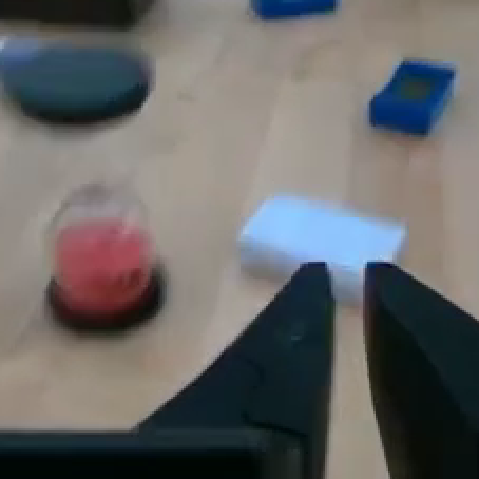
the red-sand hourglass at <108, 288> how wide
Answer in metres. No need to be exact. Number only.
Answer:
0.04
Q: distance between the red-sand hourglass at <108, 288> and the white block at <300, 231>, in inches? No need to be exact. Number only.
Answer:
3
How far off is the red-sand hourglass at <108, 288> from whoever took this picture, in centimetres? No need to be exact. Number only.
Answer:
25
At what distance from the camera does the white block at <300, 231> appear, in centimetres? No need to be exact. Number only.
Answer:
28
